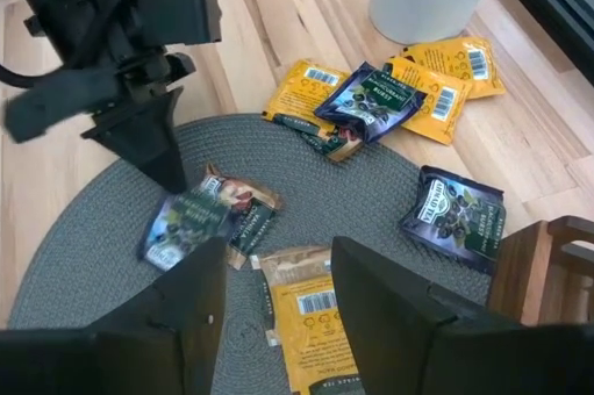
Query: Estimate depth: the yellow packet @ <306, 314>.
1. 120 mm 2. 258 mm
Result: 2
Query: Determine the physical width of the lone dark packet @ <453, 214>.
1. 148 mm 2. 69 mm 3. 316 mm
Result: 2
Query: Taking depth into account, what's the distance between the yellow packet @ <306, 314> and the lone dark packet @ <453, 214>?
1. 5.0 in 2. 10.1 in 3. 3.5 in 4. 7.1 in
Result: 1
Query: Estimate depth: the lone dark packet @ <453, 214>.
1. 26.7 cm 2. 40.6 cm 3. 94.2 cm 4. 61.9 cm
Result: 1
